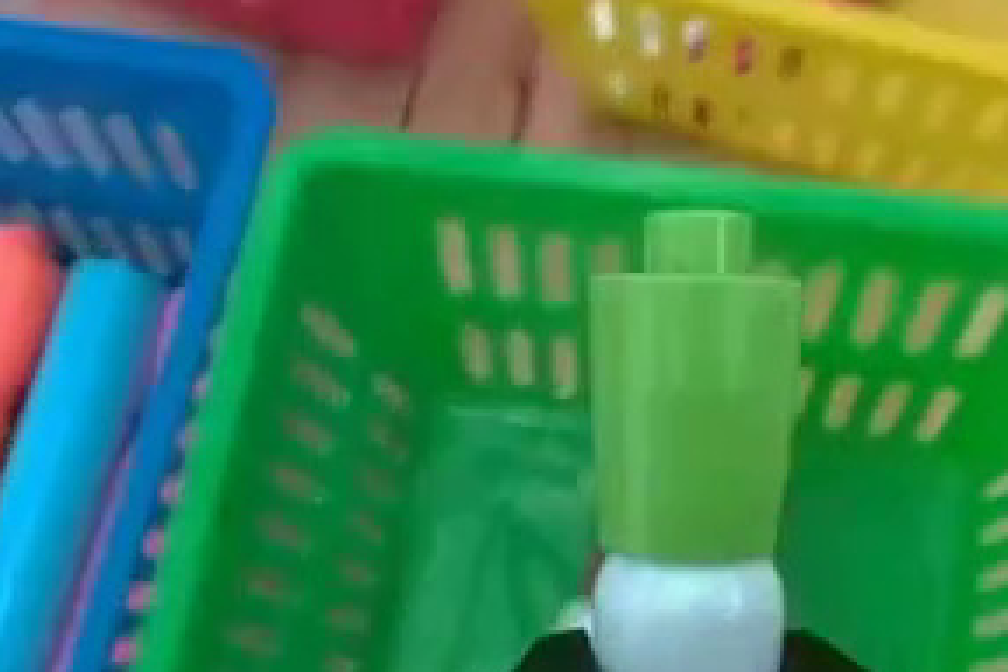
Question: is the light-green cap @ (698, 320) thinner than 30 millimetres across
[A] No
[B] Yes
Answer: [B]

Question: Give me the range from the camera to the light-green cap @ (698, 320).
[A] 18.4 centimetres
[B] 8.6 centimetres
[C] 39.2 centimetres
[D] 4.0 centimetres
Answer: [B]

